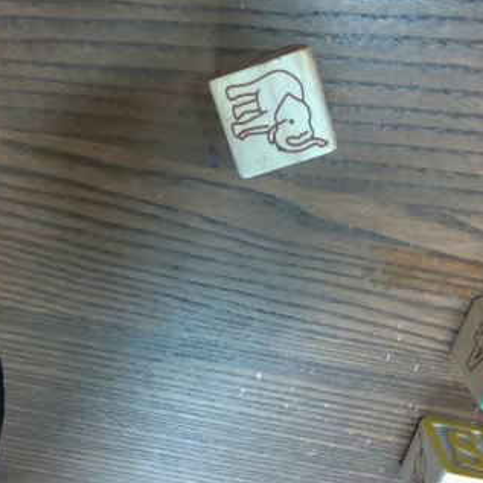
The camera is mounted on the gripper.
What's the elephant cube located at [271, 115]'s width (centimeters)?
Maybe 2.9 centimeters.

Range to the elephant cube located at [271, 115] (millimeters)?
Roughly 139 millimeters from the viewpoint.

